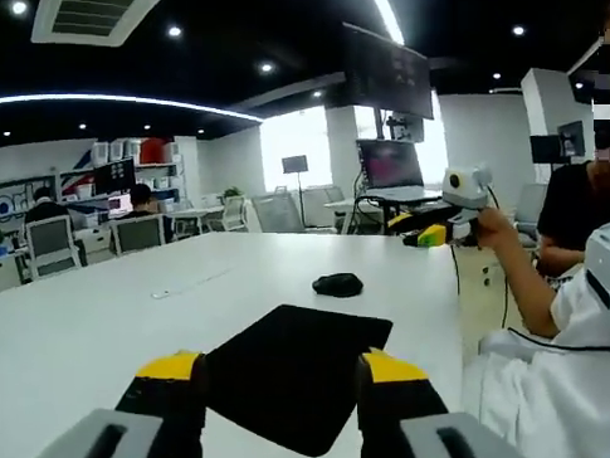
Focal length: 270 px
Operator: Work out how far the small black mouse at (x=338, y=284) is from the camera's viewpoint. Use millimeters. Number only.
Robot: 496
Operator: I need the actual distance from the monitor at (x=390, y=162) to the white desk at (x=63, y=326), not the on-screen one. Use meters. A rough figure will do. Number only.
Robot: 1.26
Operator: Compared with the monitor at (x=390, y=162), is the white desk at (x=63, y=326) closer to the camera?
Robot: Yes.
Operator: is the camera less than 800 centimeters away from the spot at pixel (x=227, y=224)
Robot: Yes.
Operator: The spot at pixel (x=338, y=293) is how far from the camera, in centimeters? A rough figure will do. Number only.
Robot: 49
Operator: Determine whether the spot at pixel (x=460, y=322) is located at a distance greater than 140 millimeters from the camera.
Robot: Yes.
